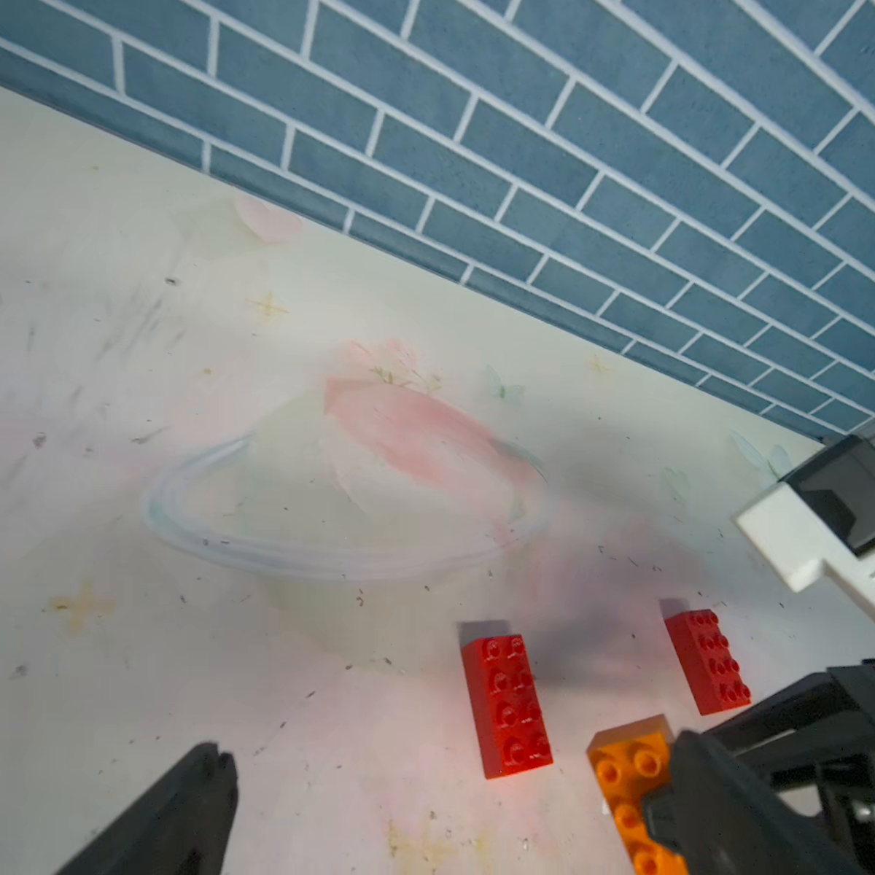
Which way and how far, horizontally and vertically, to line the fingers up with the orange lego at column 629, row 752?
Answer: 2.5in to the right, then 2.9in down
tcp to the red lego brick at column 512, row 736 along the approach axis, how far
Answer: approximately 4.1in
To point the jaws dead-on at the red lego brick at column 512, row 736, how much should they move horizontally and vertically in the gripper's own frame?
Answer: 1.3in to the right, then 5.5in down
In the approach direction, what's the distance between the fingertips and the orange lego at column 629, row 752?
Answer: approximately 2.0in
